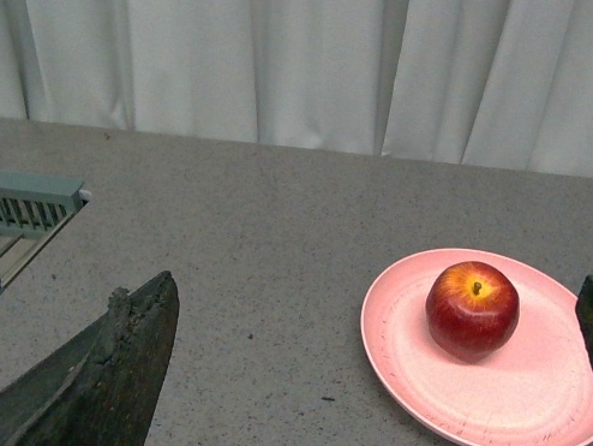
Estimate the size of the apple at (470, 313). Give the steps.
Physical size ≈ 8.5 cm
Edge pixels: (450, 354), (494, 266)
Apparent size = sqrt((494 - 450)^2 + (354 - 266)^2) = 98 px
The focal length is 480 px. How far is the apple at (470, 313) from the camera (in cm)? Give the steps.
Depth = focal length * physical size / apparent size = 480 * 8.5 / 98 = 41.6 cm
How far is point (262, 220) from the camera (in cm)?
59.9
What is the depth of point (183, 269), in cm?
51.9
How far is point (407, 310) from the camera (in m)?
0.472
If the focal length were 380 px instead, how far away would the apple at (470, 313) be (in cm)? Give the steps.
Depth = focal length * physical size / apparent size = 380 * 8.5 / 98 = 33.0 cm
